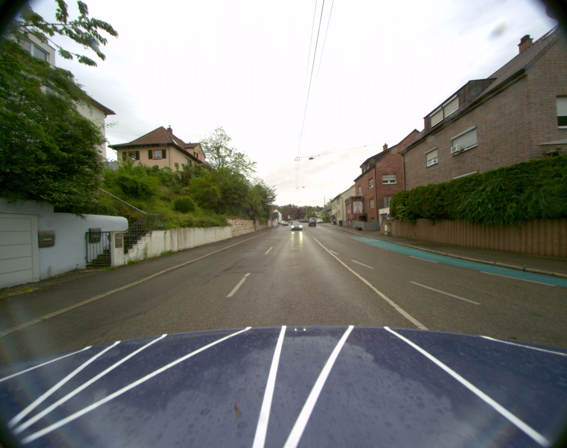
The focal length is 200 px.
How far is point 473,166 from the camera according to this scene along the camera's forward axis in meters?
12.8

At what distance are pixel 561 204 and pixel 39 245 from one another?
60.5ft

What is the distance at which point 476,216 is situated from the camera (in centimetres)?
979

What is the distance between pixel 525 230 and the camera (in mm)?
8654

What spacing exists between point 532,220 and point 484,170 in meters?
5.14

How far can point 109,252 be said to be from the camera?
29.1 ft

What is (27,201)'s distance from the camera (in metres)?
6.23

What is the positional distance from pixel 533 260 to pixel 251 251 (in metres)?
12.9

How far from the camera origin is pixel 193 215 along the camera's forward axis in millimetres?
15824

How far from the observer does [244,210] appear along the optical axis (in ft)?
104

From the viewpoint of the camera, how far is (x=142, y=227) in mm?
10907

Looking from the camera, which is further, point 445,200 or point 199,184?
point 199,184

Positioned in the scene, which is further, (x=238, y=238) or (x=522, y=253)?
(x=238, y=238)

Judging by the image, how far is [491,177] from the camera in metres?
9.22

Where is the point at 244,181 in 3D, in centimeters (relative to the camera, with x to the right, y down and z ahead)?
(-546, -608, 2703)

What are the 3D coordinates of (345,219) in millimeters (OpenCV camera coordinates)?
(11138, -1286, 36316)

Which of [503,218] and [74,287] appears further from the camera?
[503,218]

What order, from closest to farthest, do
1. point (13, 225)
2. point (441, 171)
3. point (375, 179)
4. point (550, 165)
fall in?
point (13, 225) < point (550, 165) < point (441, 171) < point (375, 179)

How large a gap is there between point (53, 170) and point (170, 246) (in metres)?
6.08

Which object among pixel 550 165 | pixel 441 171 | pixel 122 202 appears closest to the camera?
pixel 550 165

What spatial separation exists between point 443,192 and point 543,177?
3.85 metres

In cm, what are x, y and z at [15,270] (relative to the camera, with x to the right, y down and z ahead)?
(-794, 130, 587)

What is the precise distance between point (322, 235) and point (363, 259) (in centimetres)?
1376
